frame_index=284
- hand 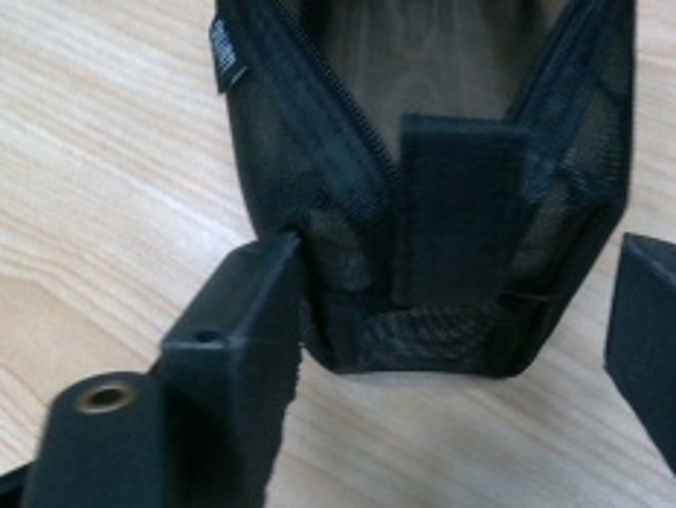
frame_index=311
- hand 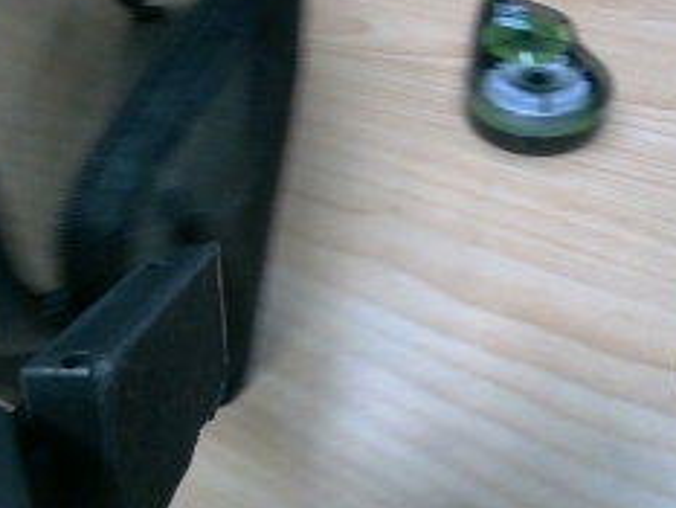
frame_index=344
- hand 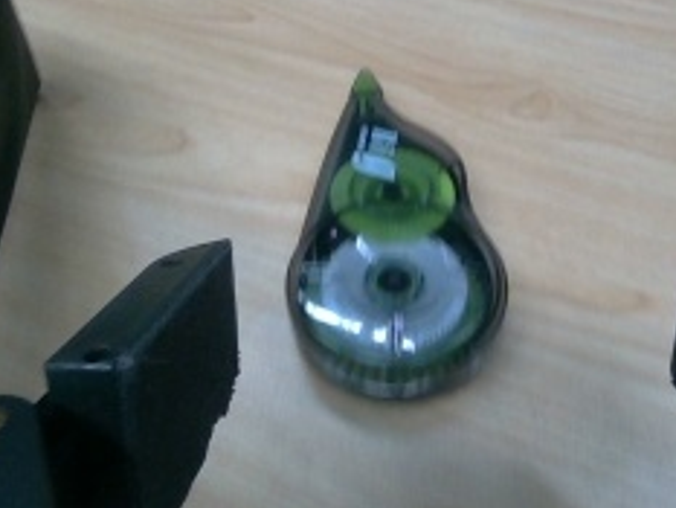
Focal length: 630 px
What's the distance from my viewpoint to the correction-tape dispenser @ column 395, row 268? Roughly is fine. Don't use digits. fourteen centimetres
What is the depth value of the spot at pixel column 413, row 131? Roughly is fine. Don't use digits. seventeen centimetres
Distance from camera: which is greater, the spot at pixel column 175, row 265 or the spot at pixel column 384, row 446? the spot at pixel column 384, row 446
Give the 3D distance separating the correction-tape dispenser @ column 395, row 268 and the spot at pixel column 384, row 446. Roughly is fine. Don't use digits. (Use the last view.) four centimetres
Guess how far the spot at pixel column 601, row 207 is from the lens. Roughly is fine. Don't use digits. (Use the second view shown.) nineteen centimetres
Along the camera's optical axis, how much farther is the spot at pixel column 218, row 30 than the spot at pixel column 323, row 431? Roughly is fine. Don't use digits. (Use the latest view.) nine centimetres
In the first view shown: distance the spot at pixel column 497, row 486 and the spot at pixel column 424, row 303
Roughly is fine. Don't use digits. six centimetres
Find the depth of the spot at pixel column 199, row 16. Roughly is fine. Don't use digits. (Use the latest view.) twenty-three centimetres
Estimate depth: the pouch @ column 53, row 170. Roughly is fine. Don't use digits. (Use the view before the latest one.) twenty-two centimetres
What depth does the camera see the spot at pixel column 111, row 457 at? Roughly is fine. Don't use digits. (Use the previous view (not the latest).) seven centimetres
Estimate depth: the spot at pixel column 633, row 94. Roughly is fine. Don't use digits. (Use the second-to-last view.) twenty-two centimetres
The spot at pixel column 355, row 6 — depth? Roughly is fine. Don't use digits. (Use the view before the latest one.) twenty-seven centimetres
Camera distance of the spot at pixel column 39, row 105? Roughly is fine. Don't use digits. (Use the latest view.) twenty centimetres
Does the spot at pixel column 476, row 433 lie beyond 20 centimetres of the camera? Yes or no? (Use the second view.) no
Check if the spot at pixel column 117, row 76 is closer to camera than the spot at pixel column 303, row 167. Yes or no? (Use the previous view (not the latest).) no
